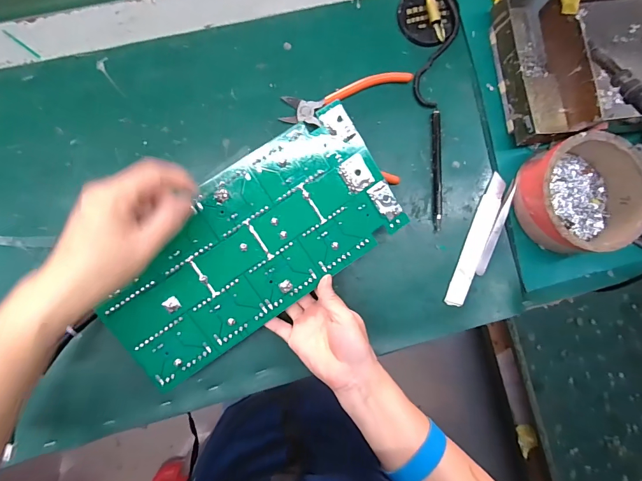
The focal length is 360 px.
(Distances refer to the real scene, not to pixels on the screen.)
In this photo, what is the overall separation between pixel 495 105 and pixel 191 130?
34.5 cm

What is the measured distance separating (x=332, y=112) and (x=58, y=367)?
376 millimetres

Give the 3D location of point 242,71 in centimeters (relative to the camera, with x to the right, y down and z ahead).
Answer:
(-8.6, -18.6, 39.8)

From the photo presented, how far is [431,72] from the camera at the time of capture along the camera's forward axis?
16.30 inches

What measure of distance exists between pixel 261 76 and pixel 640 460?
4.483ft

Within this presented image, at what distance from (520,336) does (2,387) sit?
3.525 feet

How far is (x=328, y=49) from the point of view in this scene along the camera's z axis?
407mm

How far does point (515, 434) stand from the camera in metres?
1.066

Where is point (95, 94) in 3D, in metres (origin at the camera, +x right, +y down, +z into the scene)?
(-0.240, -0.156, 0.384)

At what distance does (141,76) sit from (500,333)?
42.81 inches

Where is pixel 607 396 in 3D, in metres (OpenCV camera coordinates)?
(0.795, 0.433, 1.003)

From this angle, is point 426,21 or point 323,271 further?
point 426,21

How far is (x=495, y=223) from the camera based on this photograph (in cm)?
40.8

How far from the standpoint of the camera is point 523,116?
15.23 inches

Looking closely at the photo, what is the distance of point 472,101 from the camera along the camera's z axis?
417 millimetres

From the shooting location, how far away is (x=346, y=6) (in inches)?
16.12

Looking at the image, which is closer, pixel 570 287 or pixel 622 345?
pixel 570 287

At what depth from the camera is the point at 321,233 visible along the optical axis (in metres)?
0.352

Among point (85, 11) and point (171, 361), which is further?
point (85, 11)

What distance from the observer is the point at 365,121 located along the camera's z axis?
0.409 metres

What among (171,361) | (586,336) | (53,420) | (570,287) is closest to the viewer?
(171,361)

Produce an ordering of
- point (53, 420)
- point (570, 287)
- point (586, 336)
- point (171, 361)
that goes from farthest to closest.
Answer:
point (586, 336) > point (570, 287) > point (53, 420) > point (171, 361)

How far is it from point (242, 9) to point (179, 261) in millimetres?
288
